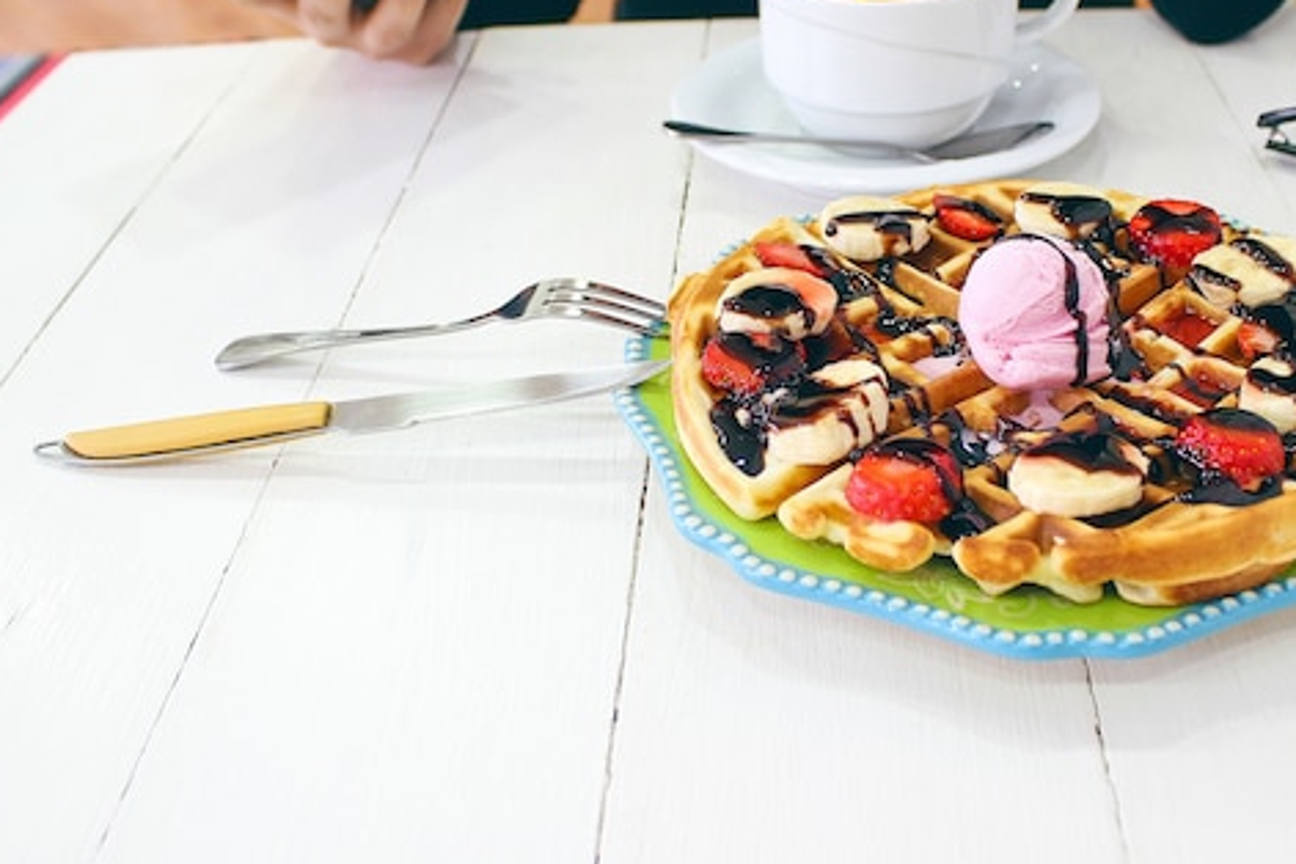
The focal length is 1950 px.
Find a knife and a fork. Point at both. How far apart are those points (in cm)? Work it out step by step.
Knife: at (328, 416), depth ≈ 58.0 cm
Fork: at (510, 312), depth ≈ 63.1 cm
Offset in the image plane ≈ 5.7 cm
Depth offset = 63.1 - 58.0 = 5.1 cm
Distance = √(offset in the image plane² + depth offset²) = √(5.7² + 5.1²) = 7.6 cm
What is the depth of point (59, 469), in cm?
58.9
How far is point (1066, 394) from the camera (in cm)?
55.2
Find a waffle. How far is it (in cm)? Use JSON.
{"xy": [1055, 458], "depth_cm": 50.2}
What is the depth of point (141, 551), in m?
0.553
